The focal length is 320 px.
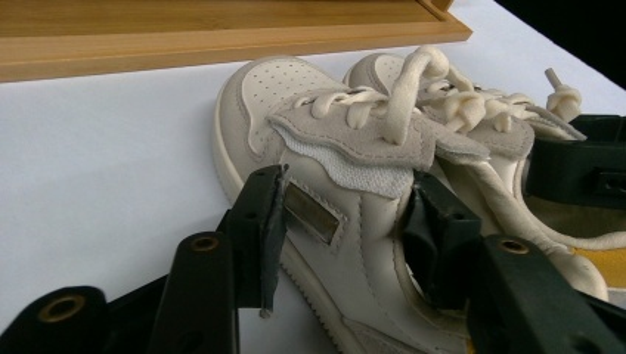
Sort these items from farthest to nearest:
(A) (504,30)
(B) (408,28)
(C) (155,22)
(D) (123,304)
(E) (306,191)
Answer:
(A) (504,30)
(B) (408,28)
(C) (155,22)
(E) (306,191)
(D) (123,304)

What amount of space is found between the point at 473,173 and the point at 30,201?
0.15m

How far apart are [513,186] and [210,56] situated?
17.0 centimetres

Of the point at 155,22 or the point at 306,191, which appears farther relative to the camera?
the point at 155,22

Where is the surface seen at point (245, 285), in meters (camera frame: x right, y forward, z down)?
(-0.016, 0.075, 0.025)

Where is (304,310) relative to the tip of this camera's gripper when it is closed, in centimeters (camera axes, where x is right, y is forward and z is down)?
(-1.3, 1.0, 4.4)

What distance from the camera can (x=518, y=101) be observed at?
125 millimetres

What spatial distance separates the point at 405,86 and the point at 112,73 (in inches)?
6.16

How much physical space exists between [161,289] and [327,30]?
221 mm

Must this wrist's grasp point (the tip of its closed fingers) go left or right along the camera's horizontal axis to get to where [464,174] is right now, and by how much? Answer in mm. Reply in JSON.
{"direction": "right", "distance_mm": 37}

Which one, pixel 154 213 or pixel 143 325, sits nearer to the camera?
pixel 143 325

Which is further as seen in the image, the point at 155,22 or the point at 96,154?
the point at 155,22

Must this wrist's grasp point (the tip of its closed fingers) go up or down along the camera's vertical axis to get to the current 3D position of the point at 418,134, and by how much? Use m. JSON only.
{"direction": "up", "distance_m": 0.019}

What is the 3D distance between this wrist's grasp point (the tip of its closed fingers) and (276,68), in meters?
0.07

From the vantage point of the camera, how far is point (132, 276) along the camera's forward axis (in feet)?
0.37

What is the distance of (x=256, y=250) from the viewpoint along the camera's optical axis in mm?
73

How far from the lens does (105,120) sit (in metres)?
0.15

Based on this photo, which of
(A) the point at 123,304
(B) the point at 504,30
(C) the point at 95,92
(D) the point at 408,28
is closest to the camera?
(A) the point at 123,304

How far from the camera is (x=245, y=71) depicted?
0.448ft

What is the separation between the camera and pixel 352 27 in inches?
9.98

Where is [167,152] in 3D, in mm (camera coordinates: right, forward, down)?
(-67, 147, -11)

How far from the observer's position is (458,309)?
76 millimetres

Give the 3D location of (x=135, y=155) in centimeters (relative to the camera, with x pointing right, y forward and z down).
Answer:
(-7.9, 14.2, -1.0)

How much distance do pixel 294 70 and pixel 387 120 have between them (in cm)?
7.4

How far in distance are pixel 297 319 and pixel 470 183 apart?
0.256ft

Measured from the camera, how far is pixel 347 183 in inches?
3.27

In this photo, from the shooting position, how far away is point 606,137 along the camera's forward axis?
0.472 feet
